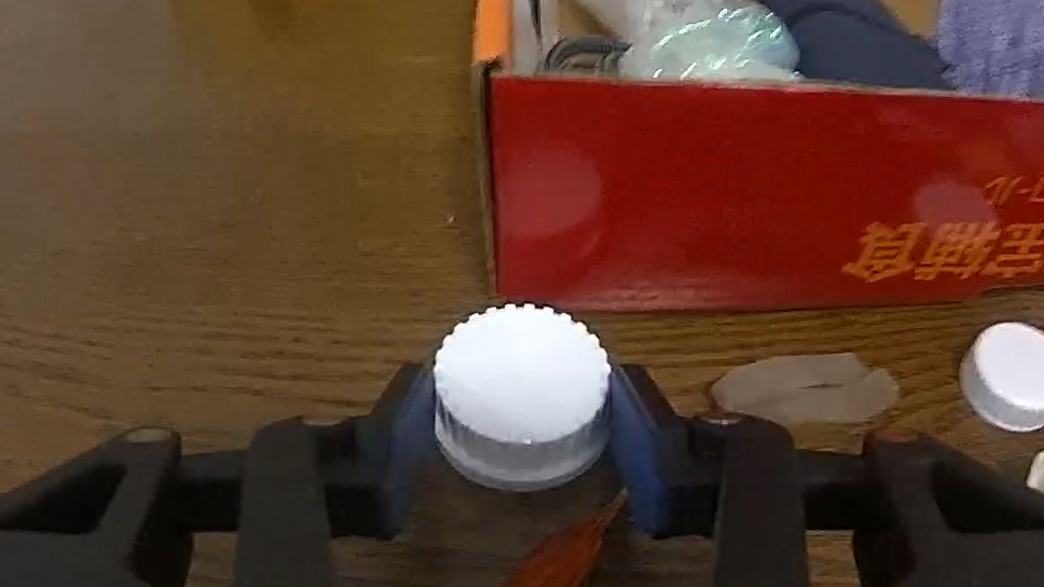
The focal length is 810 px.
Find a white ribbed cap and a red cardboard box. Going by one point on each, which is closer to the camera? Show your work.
White ribbed cap: at (521, 378), depth ≈ 14.4 cm
Red cardboard box: at (629, 198), depth ≈ 17.2 cm
Compare the depths: 14.4 < 17.2
Closer: white ribbed cap
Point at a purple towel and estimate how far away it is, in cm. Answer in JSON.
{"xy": [1006, 37], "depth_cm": 23.6}
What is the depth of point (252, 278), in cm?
21.1
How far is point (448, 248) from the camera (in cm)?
22.1
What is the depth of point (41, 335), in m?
0.193
